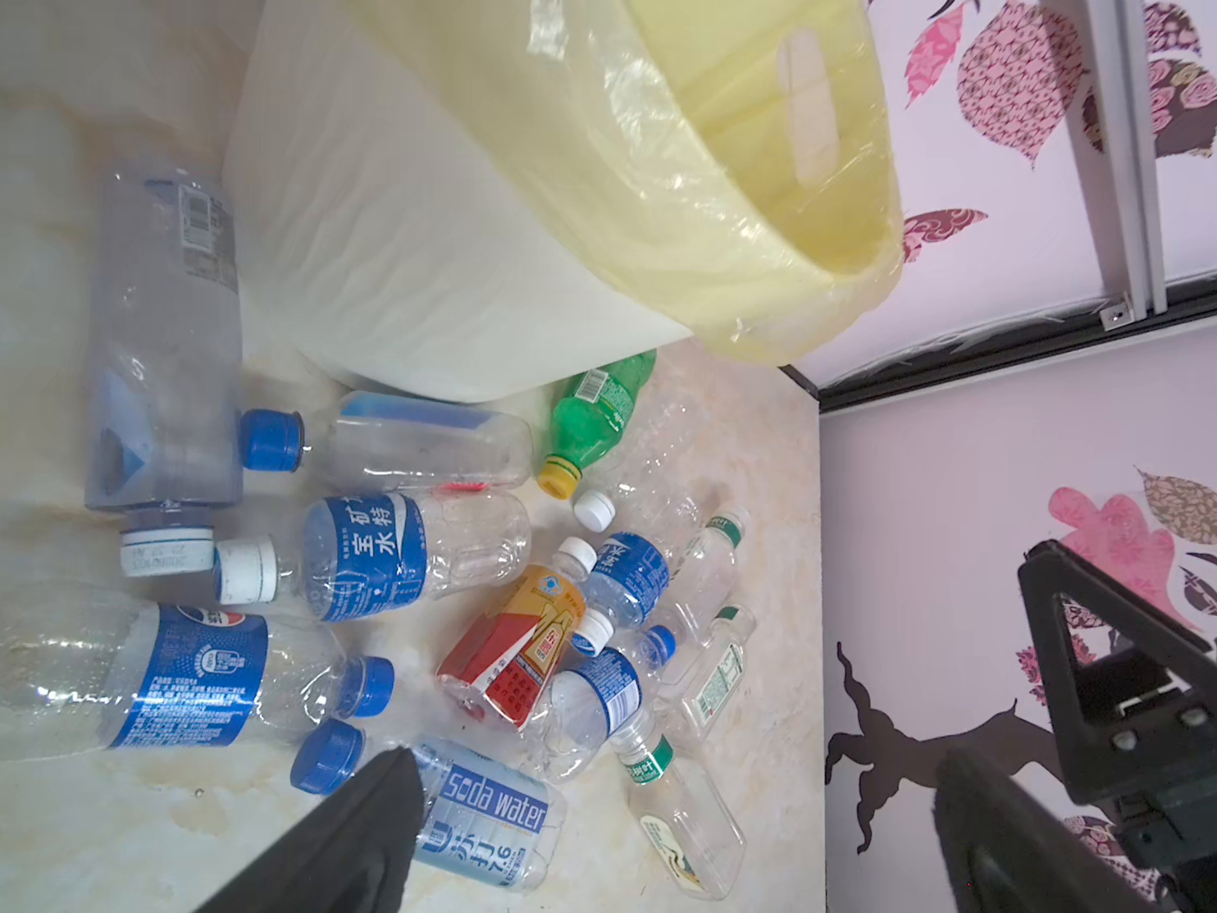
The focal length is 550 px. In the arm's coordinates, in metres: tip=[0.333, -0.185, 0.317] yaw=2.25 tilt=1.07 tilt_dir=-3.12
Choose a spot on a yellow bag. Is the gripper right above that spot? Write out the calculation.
Yellow bag: pixel (683, 128)
Going straight down, the gripper lands at: (257, 705)
Offset right in the picture ≈ 0.011 m
Offset up in the picture ≈ 0.148 m
Picture right, in the arm's axes = (cos(yaw), sin(yaw)) = (cos(2.25), sin(2.25)) = (-0.628, 0.778)
Picture up, in the arm's axes = (-sin(yaw), cos(yaw)) = (-0.778, -0.628)
Move = offset right × picture right + offset up × picture up = 0.011 × (-0.628, 0.778) + 0.148 × (-0.778, -0.628) = (-0.122, -0.084) m
Goal = tip + move = (0.333, -0.185) + (-0.122, -0.084) = (0.211, -0.269) m
Length of the move = √((-0.122)² + (-0.084)²) = 0.148 m
Lined up (within 0.02 m)? 0.148 ≥ 0.02, so no
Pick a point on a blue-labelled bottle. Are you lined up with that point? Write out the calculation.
Blue-labelled bottle: pixel (382, 551)
Going straight down, the gripper lands at: (257, 705)
Offset right in the picture ≈ 0.041 m
Offset up in the picture ≈ 0.070 m
Picture right, in the arm's axes = (cos(yaw), sin(yaw)) = (cos(2.25), sin(2.25)) = (-0.628, 0.778)
Picture up, in the arm's axes = (-sin(yaw), cos(yaw)) = (-0.778, -0.628)
Move = offset right × picture right + offset up × picture up = 0.041 × (-0.628, 0.778) + 0.070 × (-0.778, -0.628) = (-0.080, -0.012) m
Goal = tip + move = (0.333, -0.185) + (-0.080, -0.012) = (0.253, -0.197) m
Length of the move = √((-0.080)² + (-0.012)²) = 0.081 m
Lined up (within 0.02 m)? 0.081 ≥ 0.02, so no
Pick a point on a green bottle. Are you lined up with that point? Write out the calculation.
Green bottle: pixel (590, 415)
Going straight down, the gripper lands at: (257, 705)
Offset right in the picture ≈ 0.187 m
Offset up in the picture ≈ 0.191 m
Picture right, in the arm's axes = (cos(yaw), sin(yaw)) = (cos(2.25), sin(2.25)) = (-0.628, 0.778)
Picture up, in the arm's axes = (-sin(yaw), cos(yaw)) = (-0.778, -0.628)
Move = offset right × picture right + offset up × picture up = 0.187 × (-0.628, 0.778) + 0.191 × (-0.778, -0.628) = (-0.266, 0.026) m
Goal = tip + move = (0.333, -0.185) + (-0.266, 0.026) = (0.067, -0.159) m
Length of the move = √((-0.266)² + 0.026²) = 0.267 m
Lined up (within 0.02 m)? 0.267 ≥ 0.02, so no
